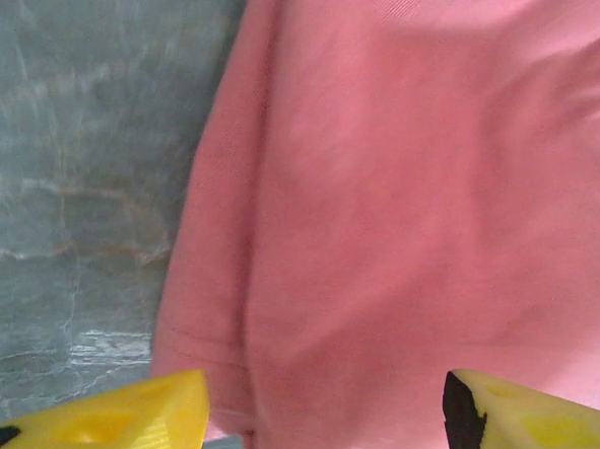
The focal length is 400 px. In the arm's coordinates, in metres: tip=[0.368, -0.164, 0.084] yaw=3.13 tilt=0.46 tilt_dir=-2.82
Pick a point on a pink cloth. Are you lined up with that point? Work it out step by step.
Pink cloth: pixel (426, 204)
Spot straight below the gripper: (269, 314)
Error right in the image: about 0.058 m
Error up in the image: about 0.032 m
Image right, in the arm's axes = (cos(yaw), sin(yaw)) = (cos(3.13), sin(3.13)) = (-1.000, 0.012)
Image up, in the arm's axes = (-sin(yaw), cos(yaw)) = (-0.012, -1.000)
Move = error right * image right + error up * image up = 0.058 * (-1.000, 0.012) + 0.032 * (-0.012, -1.000) = (-0.058, -0.031) m
New position = tip + move = (0.368, -0.164) + (-0.058, -0.031) = (0.310, -0.195) m
Length of the move = sqrt((-0.058)^2 + (-0.031)^2) = 0.066 m
Lined up (within 0.02 m)? 0.066 >= 0.02, so no
